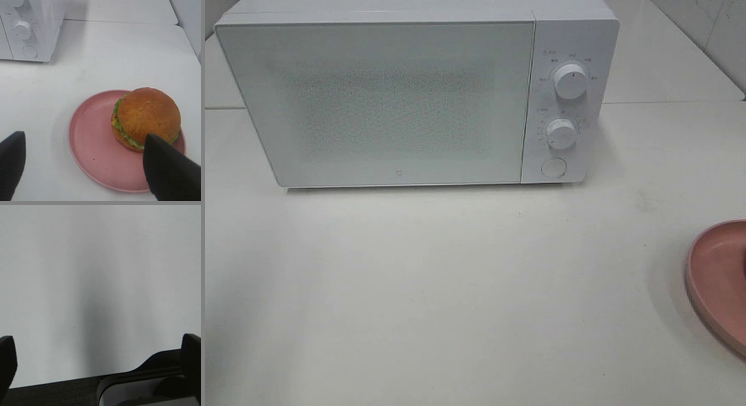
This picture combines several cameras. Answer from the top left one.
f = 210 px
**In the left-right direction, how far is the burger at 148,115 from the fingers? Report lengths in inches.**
Looks like 3.6 inches to the right.

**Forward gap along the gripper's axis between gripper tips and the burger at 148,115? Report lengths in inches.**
6.7 inches from the fingertips.

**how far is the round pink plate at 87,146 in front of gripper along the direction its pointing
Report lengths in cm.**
I'd say 21.9 centimetres.

